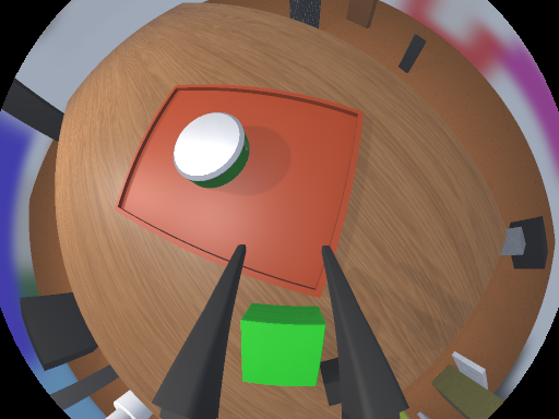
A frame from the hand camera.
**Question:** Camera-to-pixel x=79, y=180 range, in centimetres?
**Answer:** I'd say 23.3 cm.

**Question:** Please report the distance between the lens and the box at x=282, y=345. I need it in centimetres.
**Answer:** The camera is 12.6 cm from the box at x=282, y=345.

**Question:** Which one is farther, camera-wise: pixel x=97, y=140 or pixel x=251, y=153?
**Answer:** That would be pixel x=97, y=140.

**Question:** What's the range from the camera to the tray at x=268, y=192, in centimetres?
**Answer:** About 19.5 cm from the camera.

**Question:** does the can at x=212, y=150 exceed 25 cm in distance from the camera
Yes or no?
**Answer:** No

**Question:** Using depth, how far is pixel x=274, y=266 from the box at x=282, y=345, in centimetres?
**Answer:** About 7.9 cm.

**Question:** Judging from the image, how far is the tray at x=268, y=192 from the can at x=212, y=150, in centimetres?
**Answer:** Roughly 7.3 cm.

